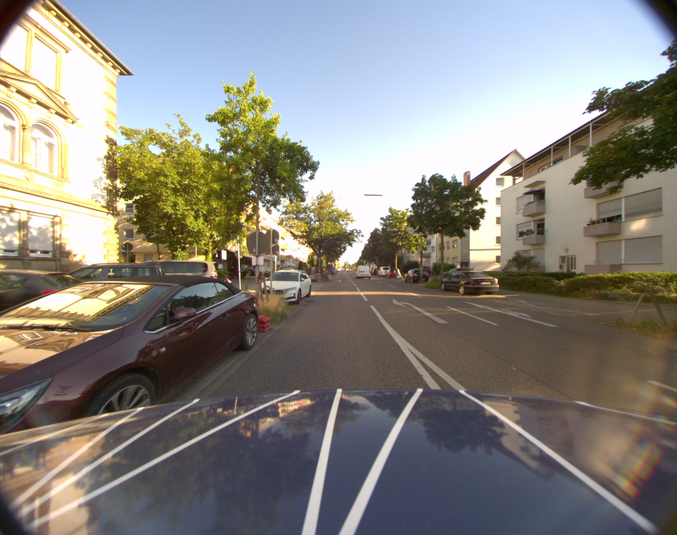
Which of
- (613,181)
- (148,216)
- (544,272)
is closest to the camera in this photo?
(613,181)

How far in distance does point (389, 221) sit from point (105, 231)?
2926 cm

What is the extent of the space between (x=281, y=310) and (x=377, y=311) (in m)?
3.51

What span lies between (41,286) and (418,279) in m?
23.7

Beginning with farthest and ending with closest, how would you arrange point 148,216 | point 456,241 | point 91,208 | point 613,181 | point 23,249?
point 456,241, point 148,216, point 91,208, point 23,249, point 613,181

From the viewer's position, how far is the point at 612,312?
8703mm

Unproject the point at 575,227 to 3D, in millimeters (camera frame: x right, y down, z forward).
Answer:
(18828, -3436, 18991)

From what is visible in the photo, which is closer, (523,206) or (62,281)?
(62,281)

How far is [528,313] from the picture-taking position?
8.98m

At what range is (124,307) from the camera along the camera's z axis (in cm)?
284

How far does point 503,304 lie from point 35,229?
21.0 metres

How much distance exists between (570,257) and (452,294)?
1301 centimetres

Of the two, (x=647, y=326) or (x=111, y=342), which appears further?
(x=647, y=326)

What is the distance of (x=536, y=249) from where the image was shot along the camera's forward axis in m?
23.0

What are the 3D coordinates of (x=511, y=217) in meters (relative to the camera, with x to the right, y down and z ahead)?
(18.93, -5.74, 26.19)

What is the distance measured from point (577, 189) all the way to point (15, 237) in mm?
20123

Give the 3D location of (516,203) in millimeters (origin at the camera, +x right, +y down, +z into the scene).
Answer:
(18926, -7133, 25465)

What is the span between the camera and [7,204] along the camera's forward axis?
9144 mm

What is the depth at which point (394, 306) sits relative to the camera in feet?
32.5

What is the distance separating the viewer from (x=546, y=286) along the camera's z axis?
1332cm

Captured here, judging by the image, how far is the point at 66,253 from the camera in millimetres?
11068

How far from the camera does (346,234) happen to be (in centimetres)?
3174

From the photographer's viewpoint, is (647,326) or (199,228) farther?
(199,228)
